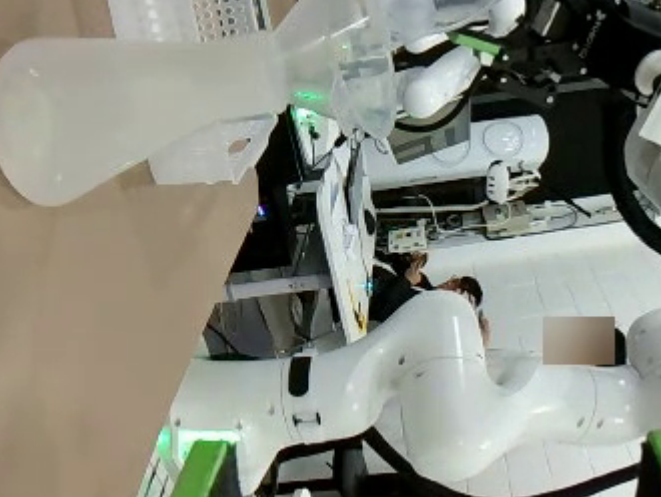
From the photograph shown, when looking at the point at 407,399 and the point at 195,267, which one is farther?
the point at 407,399

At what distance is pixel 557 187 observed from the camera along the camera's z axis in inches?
200.58

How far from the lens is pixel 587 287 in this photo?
172.54 inches

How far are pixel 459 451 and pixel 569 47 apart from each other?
0.46m

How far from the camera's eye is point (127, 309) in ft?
1.78

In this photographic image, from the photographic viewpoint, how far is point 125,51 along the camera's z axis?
0.40m

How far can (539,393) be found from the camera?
0.78 m

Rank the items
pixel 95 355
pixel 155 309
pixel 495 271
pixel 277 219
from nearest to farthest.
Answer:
1. pixel 95 355
2. pixel 155 309
3. pixel 277 219
4. pixel 495 271

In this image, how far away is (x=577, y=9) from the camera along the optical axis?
0.51 meters

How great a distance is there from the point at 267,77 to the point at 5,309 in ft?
0.64

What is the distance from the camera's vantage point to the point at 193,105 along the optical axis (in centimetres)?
39.2

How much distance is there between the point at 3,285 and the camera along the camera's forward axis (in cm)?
38.5

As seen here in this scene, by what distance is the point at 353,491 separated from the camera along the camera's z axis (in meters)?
2.99

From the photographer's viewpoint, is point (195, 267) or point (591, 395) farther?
point (591, 395)

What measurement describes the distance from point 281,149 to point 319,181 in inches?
6.40

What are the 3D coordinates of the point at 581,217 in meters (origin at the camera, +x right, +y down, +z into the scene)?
(1.810, -0.227, 5.021)

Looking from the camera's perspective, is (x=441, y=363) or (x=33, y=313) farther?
(x=441, y=363)

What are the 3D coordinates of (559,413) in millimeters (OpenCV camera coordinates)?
(257, 190, 780)

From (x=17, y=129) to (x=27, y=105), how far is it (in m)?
0.02

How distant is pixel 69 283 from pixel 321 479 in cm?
265.5

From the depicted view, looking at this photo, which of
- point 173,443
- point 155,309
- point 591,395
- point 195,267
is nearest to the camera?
point 155,309

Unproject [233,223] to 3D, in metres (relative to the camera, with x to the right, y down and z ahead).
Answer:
(-0.113, -0.029, 0.832)

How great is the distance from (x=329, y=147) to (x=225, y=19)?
4.297 feet
